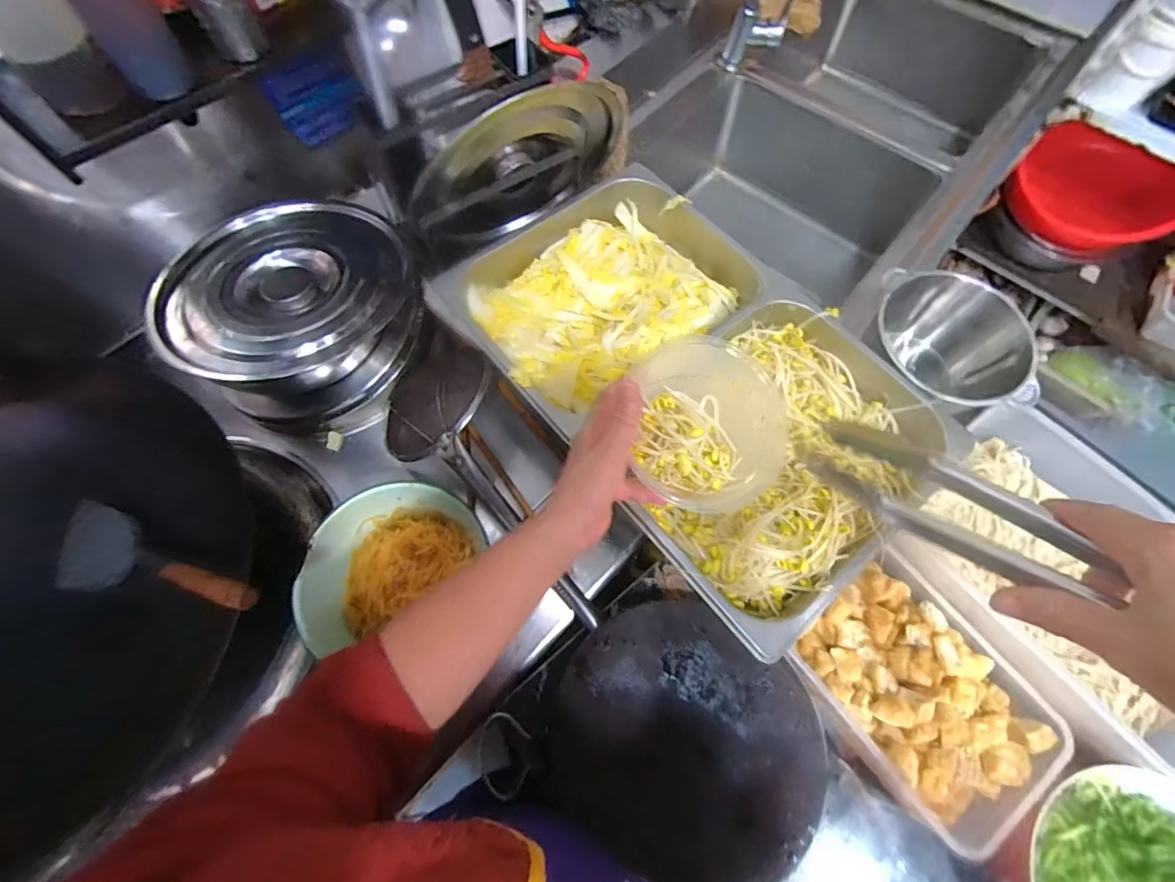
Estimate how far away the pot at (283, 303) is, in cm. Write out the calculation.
Edge pixels: (144, 316), (423, 316)
Real size ≈ 34.5 cm
Size in the image = 423 − 144 = 279 px
Focal length ≈ 490 px
Distance from the camera = focal length × real size / size in the image = 490 × 34.5 / 279 = 60.6 cm
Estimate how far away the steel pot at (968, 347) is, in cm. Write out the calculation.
Edge pixels: (879, 338), (1035, 338)
Real size ≈ 18.1 cm
Size in the image = 1035 − 879 = 156 px
Distance from the camera = focal length × real size / size in the image = 490 × 18.1 / 156 = 56.9 cm
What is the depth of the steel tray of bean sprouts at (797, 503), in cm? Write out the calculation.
Edge pixels: (882, 359), (684, 575)
Real size ≈ 29.7 cm
Size in the image = √((882 − 684)² + (575 − 359)²) = 293 px
Distance from the camera = focal length × real size / size in the image = 490 × 29.7 / 293 = 49.7 cm
